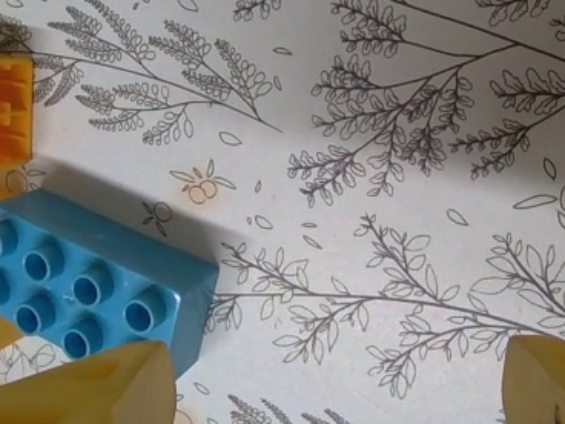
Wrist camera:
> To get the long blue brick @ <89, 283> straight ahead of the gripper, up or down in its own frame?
down
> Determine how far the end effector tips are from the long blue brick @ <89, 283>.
89 mm
